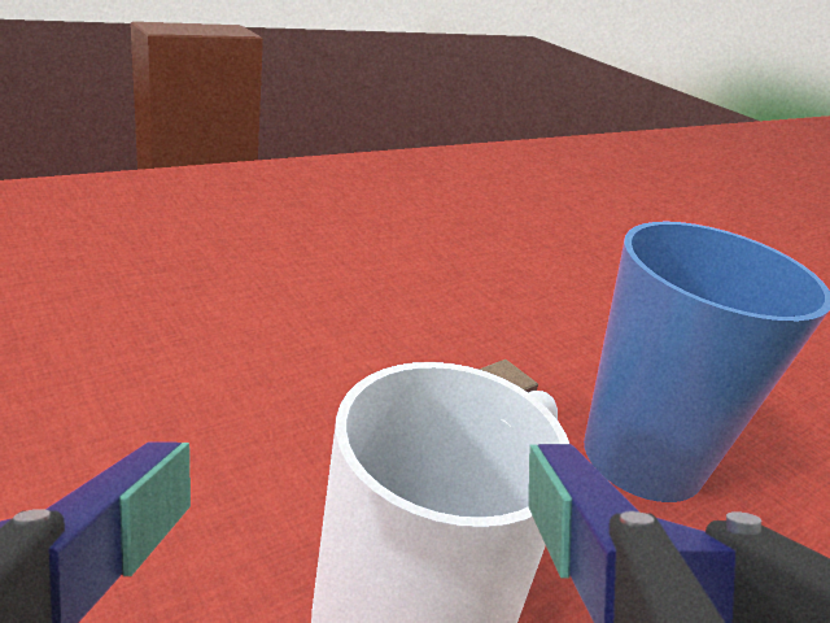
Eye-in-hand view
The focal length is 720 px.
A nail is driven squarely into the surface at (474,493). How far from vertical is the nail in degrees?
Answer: 90
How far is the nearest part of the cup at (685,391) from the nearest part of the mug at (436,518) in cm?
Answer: 5.0
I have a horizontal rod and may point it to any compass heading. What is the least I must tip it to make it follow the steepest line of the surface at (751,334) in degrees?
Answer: 83
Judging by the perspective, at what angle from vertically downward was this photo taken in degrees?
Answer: 59
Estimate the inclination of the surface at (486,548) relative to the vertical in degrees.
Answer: 0
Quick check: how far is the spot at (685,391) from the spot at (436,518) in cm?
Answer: 15.2
